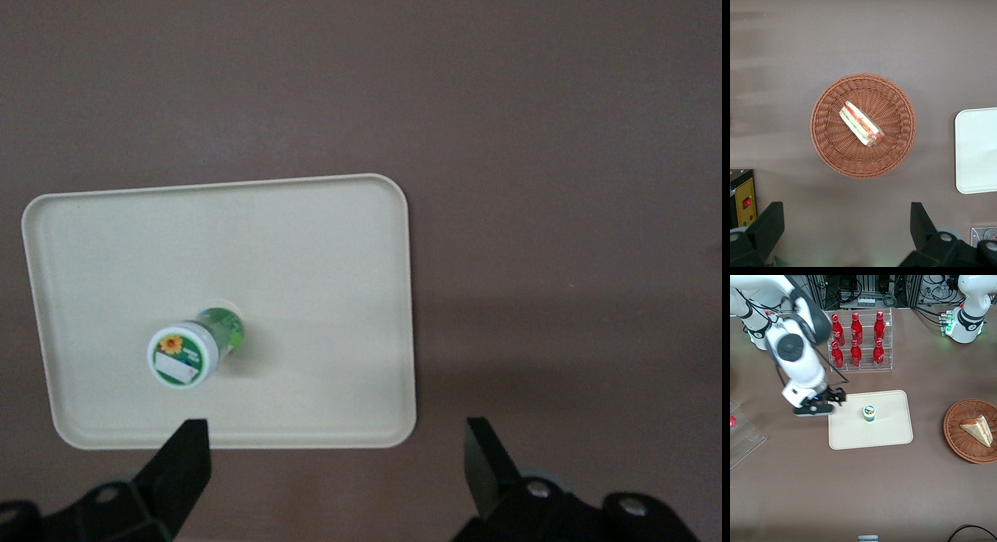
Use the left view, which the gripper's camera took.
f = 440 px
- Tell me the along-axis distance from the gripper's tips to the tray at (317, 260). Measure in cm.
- 27.2 cm from the fingertips.
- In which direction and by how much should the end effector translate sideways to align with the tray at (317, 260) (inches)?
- Should be 1.5 in to the left.
